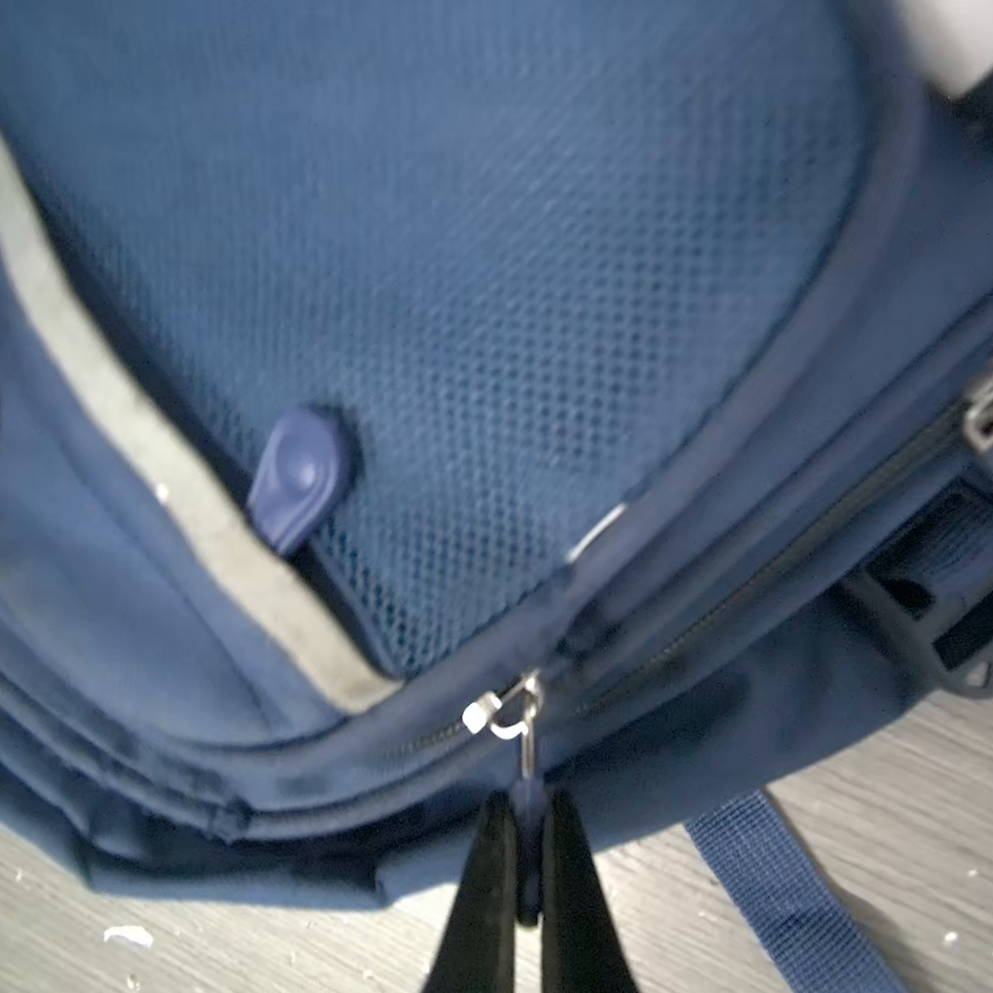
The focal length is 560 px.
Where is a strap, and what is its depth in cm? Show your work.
Location: (821, 949)
Opposite edges: (756, 935), (826, 885)
Size in the image = sqrt((826 - 756)**2 + (935 - 885)**2) = 86 px
Real size ~ 2.3 cm
Depth = focal length * real size / size in the image = 560 * 2.3 / 86 = 15.0 cm
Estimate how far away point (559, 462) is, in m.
0.067
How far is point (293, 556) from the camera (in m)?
0.077
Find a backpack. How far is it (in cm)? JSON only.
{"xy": [352, 363], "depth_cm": 7.1}
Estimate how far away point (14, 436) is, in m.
0.090
